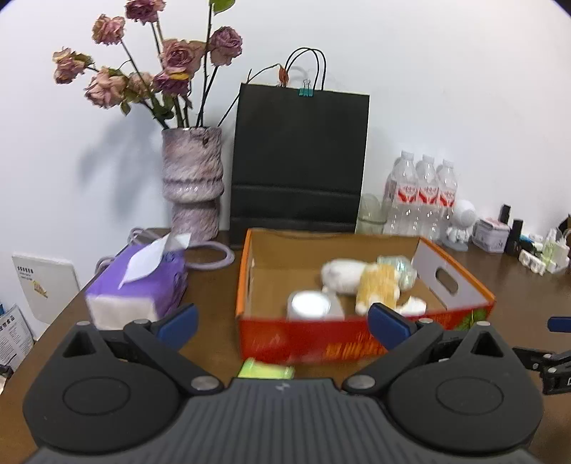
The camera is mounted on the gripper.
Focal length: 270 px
Input: Is pixel (180, 299) or pixel (354, 83) the nearer one?
A: pixel (180, 299) B: pixel (354, 83)
Output: A: pixel (180, 299)
Input: how about pixel (65, 325), is it farther than 60 centimeters from the camera
A: Yes B: No
Output: B: No
Input: Let me know the depth of pixel (443, 187).
A: 84.5 centimeters B: 57.4 centimeters
Output: B: 57.4 centimeters
